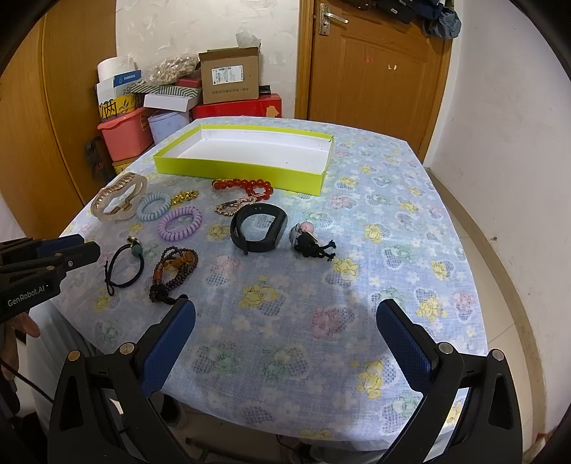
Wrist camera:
[INFO] the black wristband at (x=262, y=245) measured width (centimetres): 5.8
[INFO] the pink plastic bin depth (centimetres): 69.4
